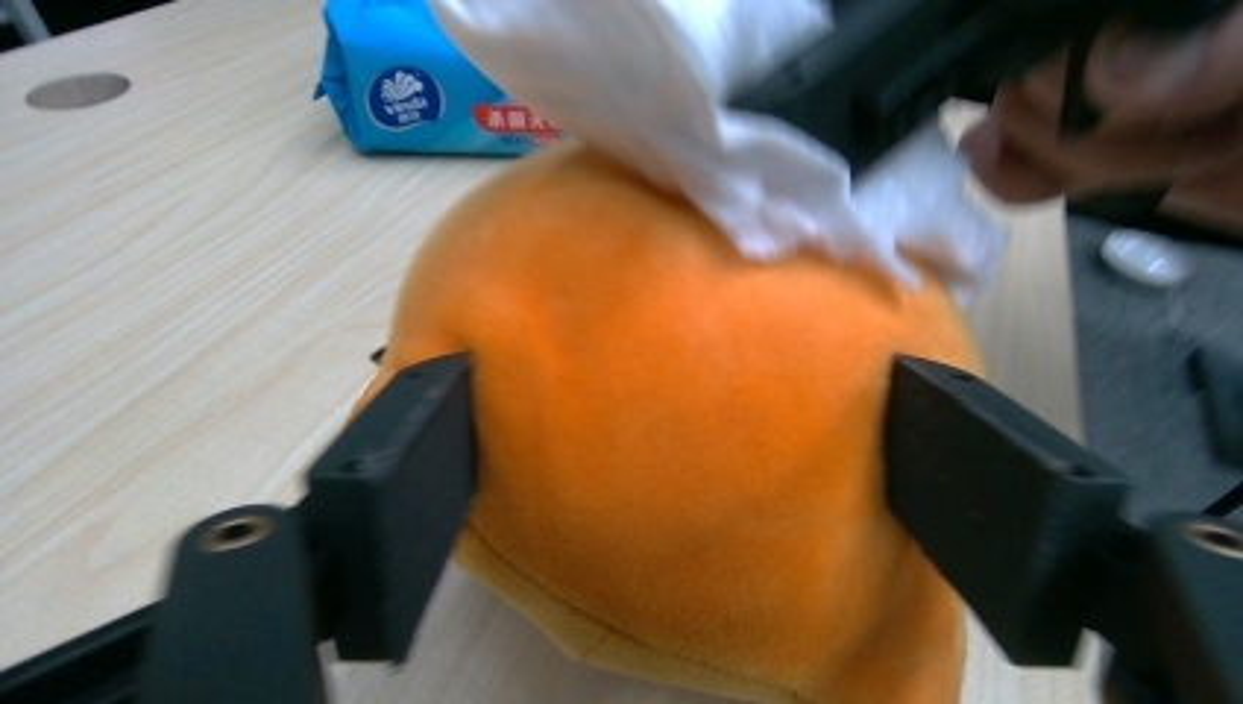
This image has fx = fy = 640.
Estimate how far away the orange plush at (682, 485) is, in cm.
8.9
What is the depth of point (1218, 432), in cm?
106.2
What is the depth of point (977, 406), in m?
0.075
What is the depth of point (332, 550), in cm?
6.3
